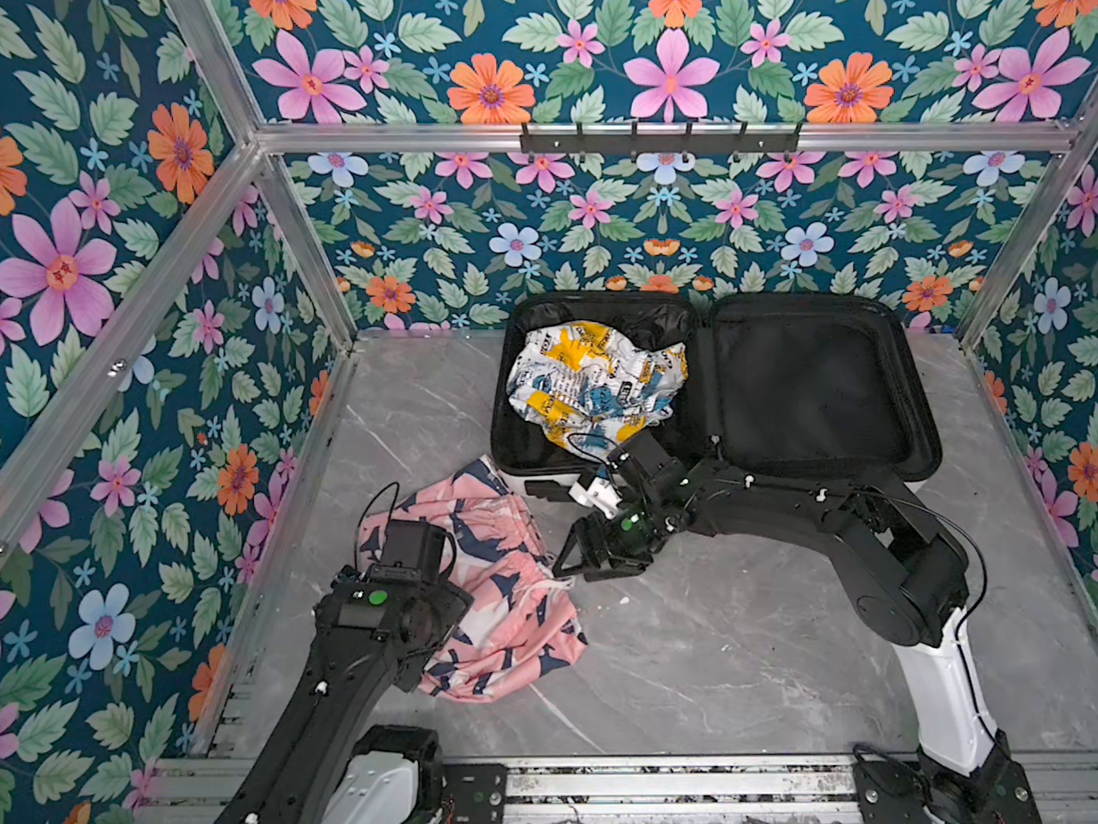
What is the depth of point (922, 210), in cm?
105.3
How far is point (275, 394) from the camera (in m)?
1.049
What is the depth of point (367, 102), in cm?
91.9
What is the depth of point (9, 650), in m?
0.603
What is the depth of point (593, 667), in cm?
85.1
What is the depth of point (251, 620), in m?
0.929
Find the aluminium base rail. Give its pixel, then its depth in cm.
(1082, 794), 76.4 cm
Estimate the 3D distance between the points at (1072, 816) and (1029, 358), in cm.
66.5
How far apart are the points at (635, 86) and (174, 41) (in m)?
0.581
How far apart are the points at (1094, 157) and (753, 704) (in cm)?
90.3
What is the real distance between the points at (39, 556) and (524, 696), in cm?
52.4
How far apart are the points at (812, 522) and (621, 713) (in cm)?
41.2
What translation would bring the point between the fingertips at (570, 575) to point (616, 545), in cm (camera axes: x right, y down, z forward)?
6.3, -5.6, -6.2
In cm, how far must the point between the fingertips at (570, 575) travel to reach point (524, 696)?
15.8
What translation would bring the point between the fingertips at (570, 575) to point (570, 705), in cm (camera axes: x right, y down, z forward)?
0.5, 14.6, -6.4
